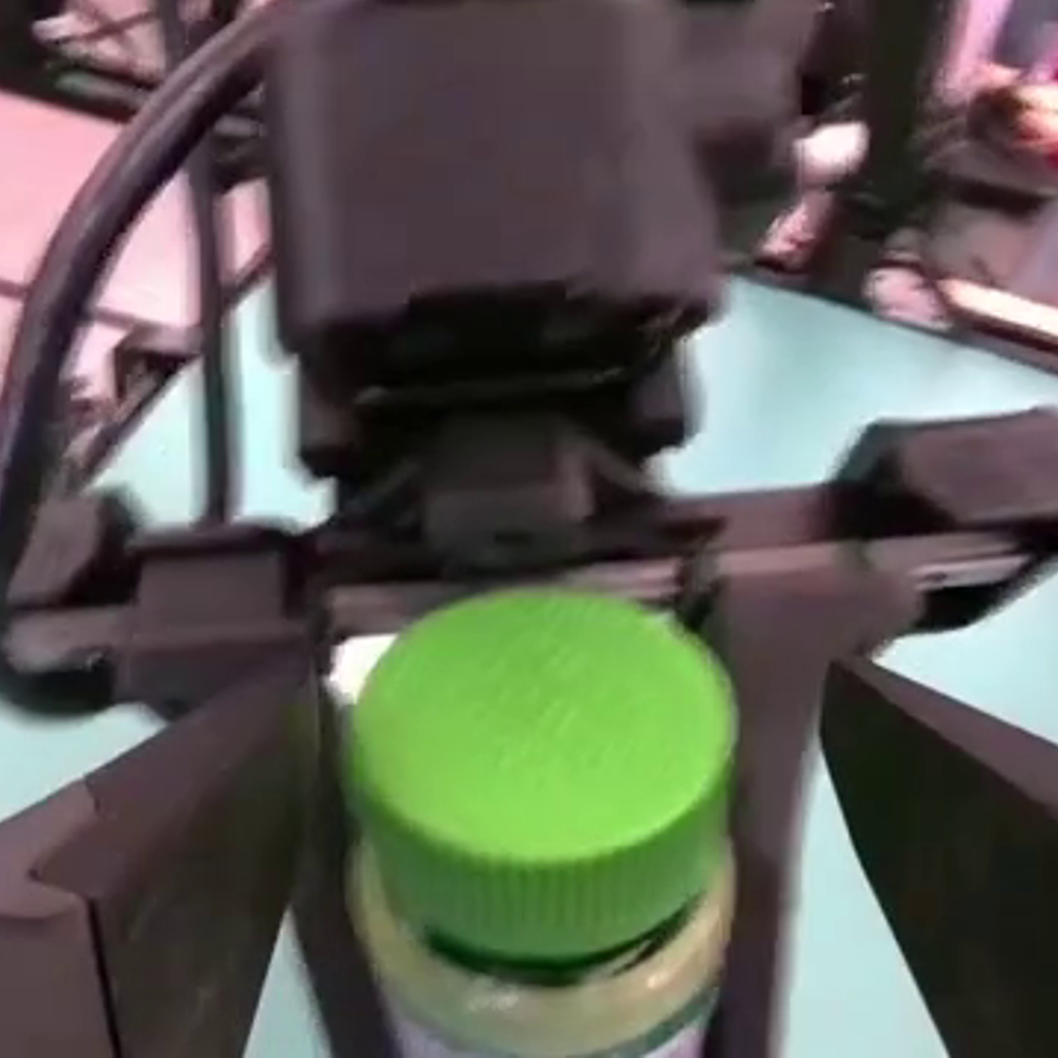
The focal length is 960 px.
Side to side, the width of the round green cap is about 4 centimetres.
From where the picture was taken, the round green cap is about 10 centimetres away.
